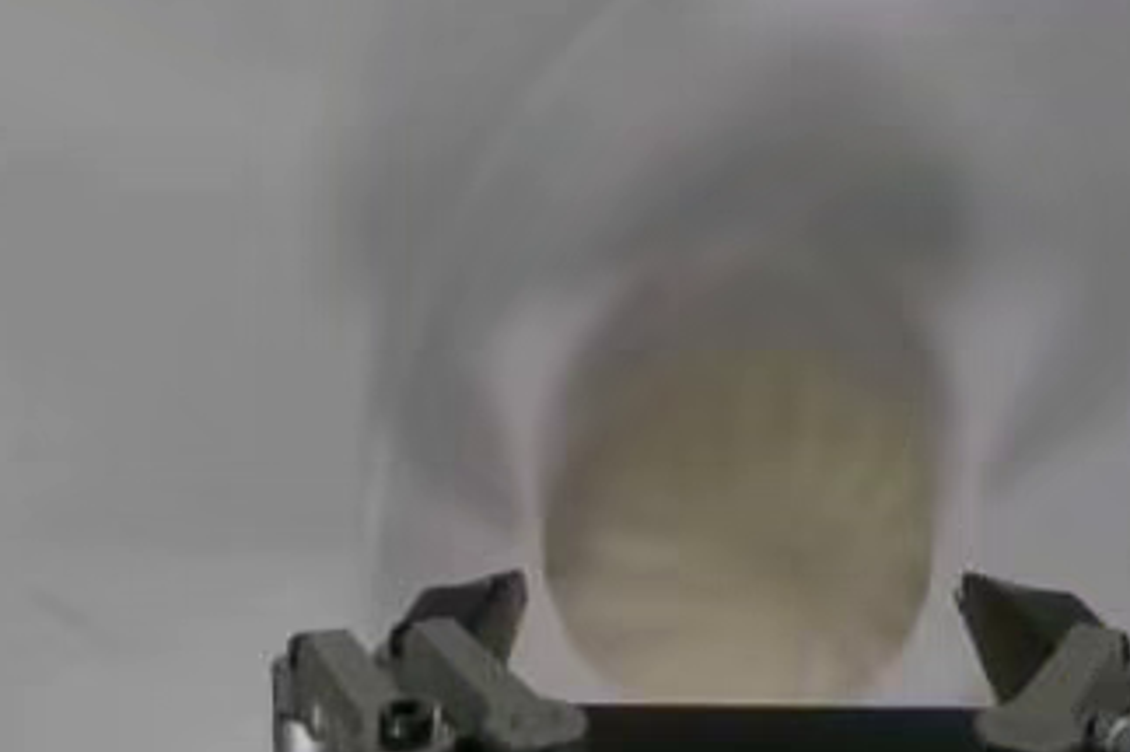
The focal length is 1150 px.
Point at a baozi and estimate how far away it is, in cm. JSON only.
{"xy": [739, 501], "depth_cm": 25.1}
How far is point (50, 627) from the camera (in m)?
0.26
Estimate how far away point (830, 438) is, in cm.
25.1
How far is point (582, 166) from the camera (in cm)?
23.4
